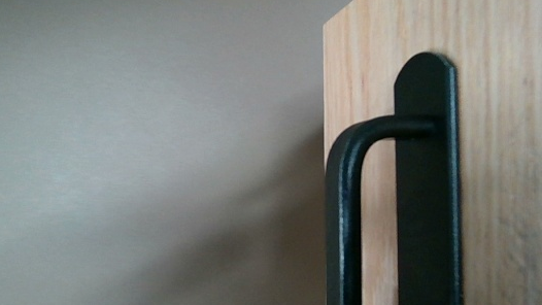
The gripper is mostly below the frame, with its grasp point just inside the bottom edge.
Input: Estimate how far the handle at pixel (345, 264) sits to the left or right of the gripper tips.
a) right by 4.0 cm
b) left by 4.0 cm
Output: a) right by 4.0 cm
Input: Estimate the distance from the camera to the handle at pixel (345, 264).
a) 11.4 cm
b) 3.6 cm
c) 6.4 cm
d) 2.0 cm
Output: a) 11.4 cm
